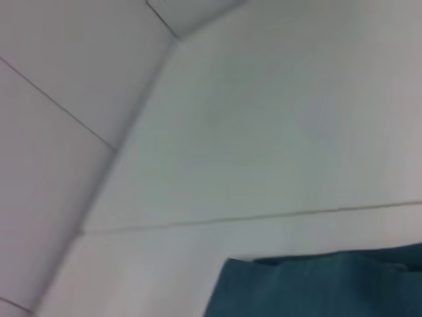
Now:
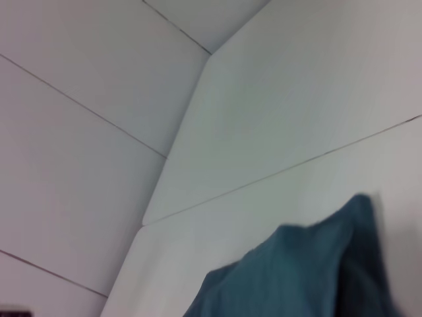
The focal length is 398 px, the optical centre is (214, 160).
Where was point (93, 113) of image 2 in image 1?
[36, 89]
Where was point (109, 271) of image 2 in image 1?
[34, 281]
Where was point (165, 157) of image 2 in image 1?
[115, 151]
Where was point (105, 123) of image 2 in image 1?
[50, 104]
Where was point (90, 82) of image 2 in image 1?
[37, 51]
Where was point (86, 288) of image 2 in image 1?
[4, 300]
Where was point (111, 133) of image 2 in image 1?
[56, 116]
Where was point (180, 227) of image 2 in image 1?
[134, 248]
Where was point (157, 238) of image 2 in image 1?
[102, 253]
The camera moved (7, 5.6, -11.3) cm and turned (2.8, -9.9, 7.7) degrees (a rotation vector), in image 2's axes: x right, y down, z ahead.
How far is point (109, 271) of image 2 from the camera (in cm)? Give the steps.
Match in image 1: (34, 281)
Lens distortion: small
With the camera's turn undone = (34, 281) rotated by (-2.8, 9.9, -7.7) degrees = (127, 313)
Parallax in y = 313 − 271 = 42 px
Pixels from centre = 313 − 160 = 153 px
Depth = (focal length × move down − pixels from centre × move ahead) / parallax = (398 × 5.6 − 153 × (-11.3)) / 42 = (2228.8 − (-1728.9)) / 42 = 3957.7 / 42 = 94.2 cm
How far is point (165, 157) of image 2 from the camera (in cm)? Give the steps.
Match in image 1: (115, 151)
Lens distortion: small
With the camera's turn undone = (115, 151) rotated by (-2.8, 9.9, -7.7) degrees = (186, 179)
Parallax in y = 179 − 157 = 22 px
Pixels from centre = 179 − 160 = 19 px
Depth = (focal length × move down − pixels from centre × move ahead) / parallax = (398 × 5.6 − 19 × (-11.3)) / 22 = (2228.8 − (-214.7)) / 22 = 2443.5 / 22 = 111.1 cm
